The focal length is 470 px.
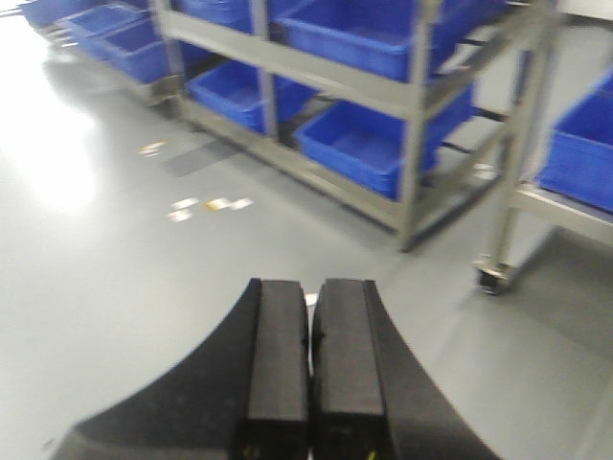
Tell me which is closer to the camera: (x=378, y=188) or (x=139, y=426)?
(x=139, y=426)

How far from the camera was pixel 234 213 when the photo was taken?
1794mm

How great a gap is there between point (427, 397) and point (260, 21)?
165.5cm

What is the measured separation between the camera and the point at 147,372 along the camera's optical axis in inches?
49.24

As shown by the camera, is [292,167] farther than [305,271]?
Yes

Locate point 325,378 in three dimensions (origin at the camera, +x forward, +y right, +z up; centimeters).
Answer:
(8.6, 0.5, -3.1)

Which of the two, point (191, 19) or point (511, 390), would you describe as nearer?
point (511, 390)

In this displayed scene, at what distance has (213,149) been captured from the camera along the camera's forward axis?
7.263ft

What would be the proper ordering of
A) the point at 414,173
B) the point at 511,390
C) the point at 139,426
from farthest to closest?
the point at 414,173
the point at 511,390
the point at 139,426

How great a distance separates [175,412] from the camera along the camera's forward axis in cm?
7.0

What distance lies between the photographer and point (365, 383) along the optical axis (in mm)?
83

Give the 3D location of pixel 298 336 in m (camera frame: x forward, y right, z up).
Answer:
(0.098, 0.001, -0.027)

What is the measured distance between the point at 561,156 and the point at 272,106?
109.2 centimetres

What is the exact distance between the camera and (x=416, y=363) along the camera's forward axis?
0.091m

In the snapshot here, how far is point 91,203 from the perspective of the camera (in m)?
1.905

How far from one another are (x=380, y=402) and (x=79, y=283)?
1.641 meters

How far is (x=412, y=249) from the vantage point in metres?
1.559

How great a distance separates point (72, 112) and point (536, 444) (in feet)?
8.462

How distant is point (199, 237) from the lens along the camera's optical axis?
169.4 centimetres

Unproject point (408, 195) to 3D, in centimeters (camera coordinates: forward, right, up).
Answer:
(143.1, 34.2, 3.9)

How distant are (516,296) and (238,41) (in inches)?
50.12

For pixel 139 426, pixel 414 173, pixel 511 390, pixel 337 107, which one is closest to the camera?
pixel 139 426

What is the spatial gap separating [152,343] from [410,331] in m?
0.712
